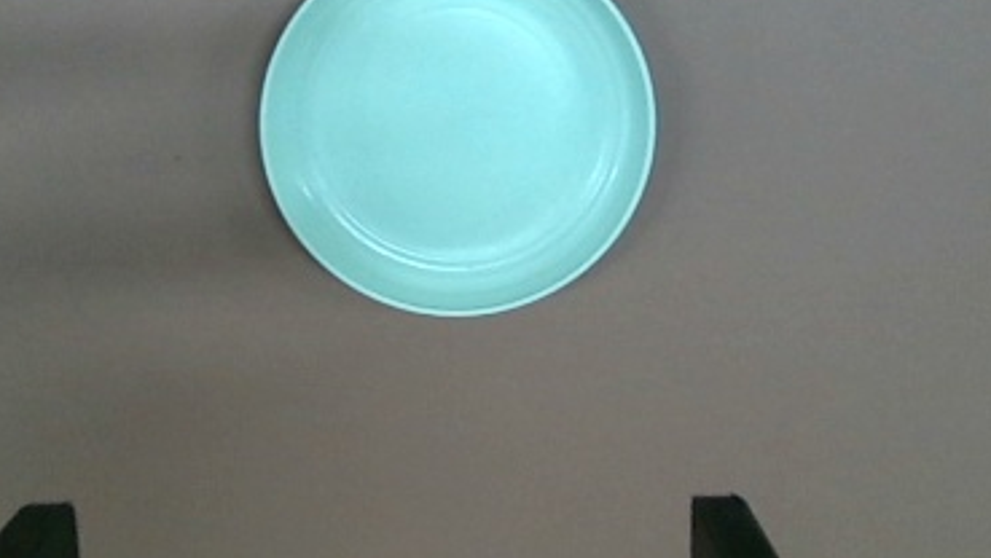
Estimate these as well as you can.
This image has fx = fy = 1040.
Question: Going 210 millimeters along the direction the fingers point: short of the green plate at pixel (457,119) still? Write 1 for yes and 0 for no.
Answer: 1

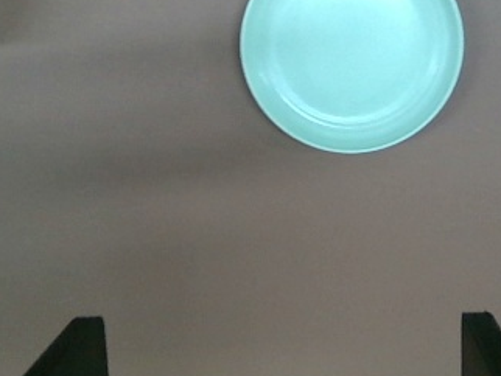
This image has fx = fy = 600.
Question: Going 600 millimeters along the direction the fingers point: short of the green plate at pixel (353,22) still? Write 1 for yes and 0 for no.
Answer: 0

